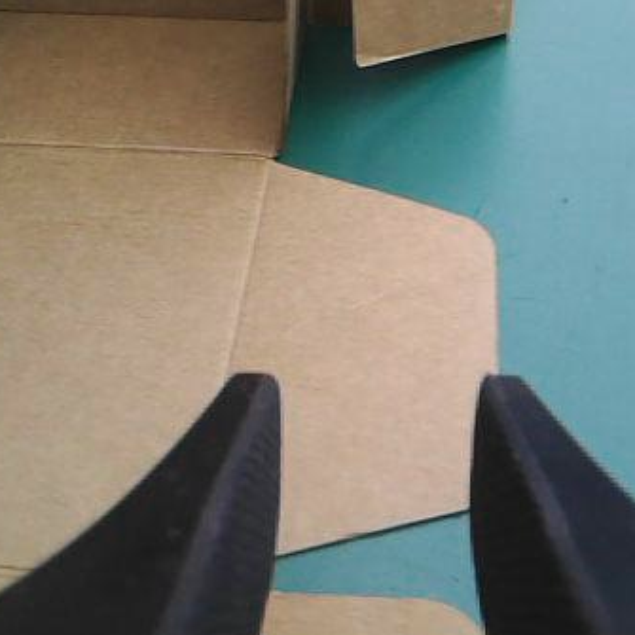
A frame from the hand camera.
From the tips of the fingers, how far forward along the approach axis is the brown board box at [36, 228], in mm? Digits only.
246

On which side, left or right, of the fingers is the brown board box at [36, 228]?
left

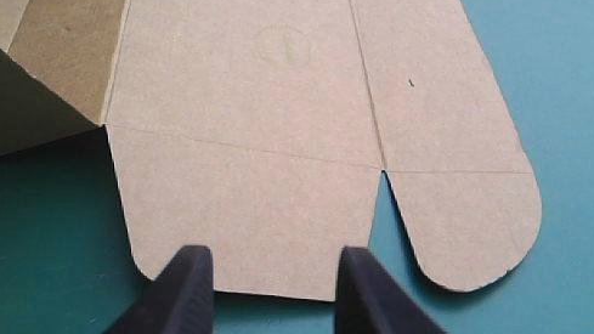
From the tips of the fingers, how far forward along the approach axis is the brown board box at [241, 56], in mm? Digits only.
335

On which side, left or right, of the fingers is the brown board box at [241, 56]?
left

